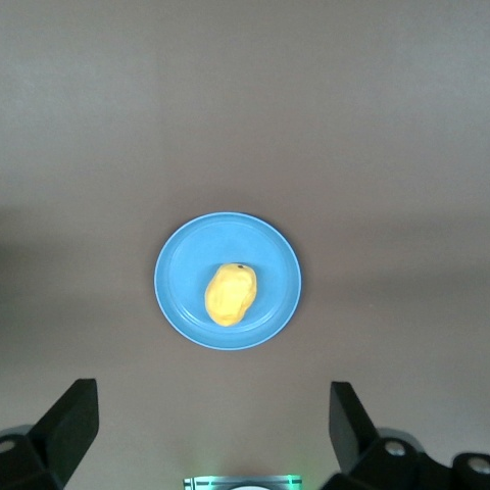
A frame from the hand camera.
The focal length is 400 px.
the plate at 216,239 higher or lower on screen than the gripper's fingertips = Higher
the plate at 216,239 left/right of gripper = Left
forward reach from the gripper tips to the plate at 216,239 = 37.6 centimetres
